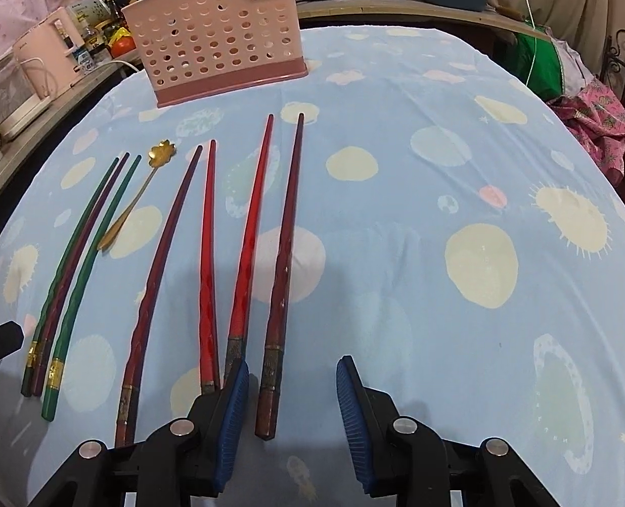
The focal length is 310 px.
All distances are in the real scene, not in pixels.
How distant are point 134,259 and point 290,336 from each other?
0.118 meters

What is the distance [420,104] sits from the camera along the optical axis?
0.810 ft

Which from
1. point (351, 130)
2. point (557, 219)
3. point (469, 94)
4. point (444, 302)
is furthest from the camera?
point (469, 94)

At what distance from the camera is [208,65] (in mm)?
293

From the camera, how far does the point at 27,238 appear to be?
0.227 metres

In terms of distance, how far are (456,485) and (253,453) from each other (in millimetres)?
81

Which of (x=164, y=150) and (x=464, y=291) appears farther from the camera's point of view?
(x=164, y=150)

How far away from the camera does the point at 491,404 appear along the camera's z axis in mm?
106

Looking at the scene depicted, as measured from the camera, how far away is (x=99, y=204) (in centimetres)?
22.6

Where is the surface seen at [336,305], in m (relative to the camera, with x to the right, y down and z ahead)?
(0.011, 0.024, 0.144)

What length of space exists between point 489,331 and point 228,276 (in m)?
0.133

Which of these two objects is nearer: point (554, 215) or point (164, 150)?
point (554, 215)

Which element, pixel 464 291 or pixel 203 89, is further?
pixel 203 89

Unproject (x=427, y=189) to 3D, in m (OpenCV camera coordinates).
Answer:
(0.071, -0.041, 0.182)

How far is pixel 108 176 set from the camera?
0.824 ft

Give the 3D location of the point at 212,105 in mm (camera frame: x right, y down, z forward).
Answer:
(-101, -158, 292)

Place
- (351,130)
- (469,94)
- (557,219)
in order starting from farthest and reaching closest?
(469,94) > (351,130) > (557,219)

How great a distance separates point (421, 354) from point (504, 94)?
1.015ft

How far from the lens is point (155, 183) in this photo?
0.227 meters

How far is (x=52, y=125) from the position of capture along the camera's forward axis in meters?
0.386

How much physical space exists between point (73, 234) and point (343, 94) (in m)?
0.271

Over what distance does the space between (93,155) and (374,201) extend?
0.325 metres

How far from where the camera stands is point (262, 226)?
179mm
